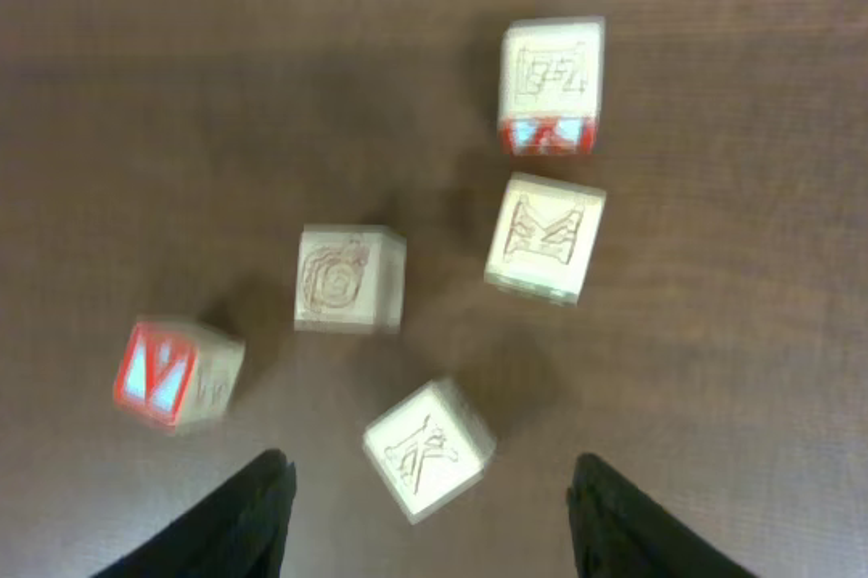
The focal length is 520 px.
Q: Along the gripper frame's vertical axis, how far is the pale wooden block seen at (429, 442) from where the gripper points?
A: Down: 4.1 cm.
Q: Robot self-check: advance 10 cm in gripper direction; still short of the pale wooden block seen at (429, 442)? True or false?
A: False.
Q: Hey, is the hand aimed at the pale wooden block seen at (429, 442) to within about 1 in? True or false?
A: False.
